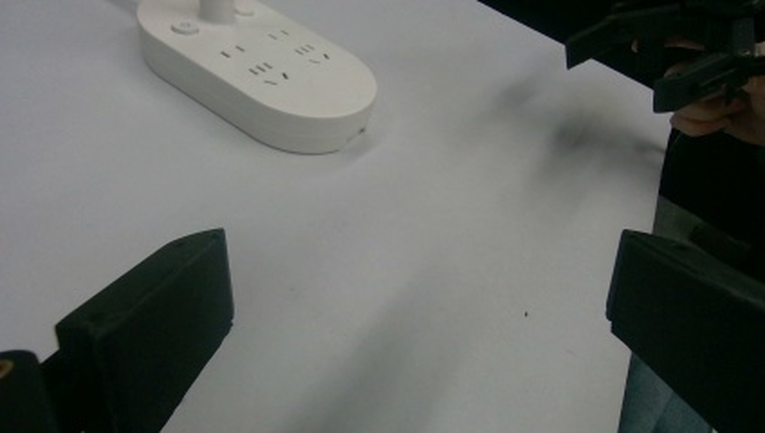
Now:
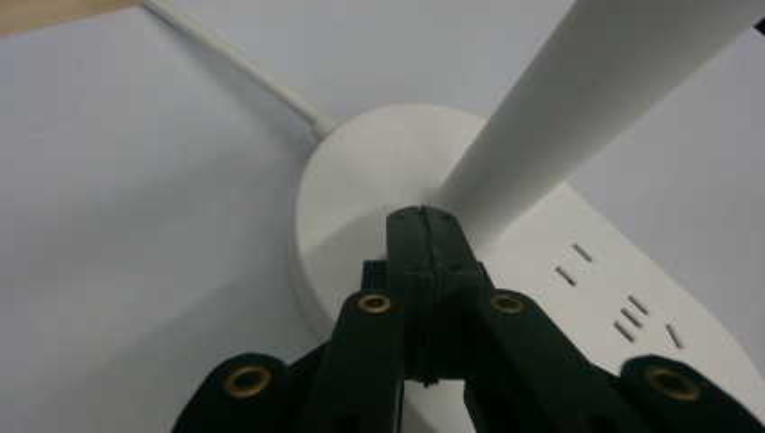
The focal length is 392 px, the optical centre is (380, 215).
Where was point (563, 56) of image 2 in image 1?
out of view
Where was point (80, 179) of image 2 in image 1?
[28, 22]
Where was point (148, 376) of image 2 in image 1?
[70, 79]
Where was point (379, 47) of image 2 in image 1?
out of view
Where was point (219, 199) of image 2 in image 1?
[106, 34]
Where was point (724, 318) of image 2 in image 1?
[399, 90]
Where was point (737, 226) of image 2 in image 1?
[421, 63]
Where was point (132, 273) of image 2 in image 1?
[60, 51]
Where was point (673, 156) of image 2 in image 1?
[389, 38]
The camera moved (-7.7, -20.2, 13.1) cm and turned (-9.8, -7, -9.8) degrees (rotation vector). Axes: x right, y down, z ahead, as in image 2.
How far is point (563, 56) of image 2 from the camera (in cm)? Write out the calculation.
Same point in image 1: out of view, so can't triangulate
Depth ≈ 6.6 cm
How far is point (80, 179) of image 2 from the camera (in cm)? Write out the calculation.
Same point in image 1: (28, 22)
Lens distortion: small
Corrected for the turn = (28, 22) rotated by (9.8, 7, 9.8) degrees = (115, -102)
Parallax in y = -102 - 179 = -281 px
Pixels from centre = -102 - 215 = -317 px
Depth = (focal length × move down - pixels from centre × move ahead) / parallax = (392 × (-20.2) - (-317) × 13.1) / (-281) = (-7918.4 - (-4152.7)) / (-281) = -3765.7 / (-281) = 13.4 cm
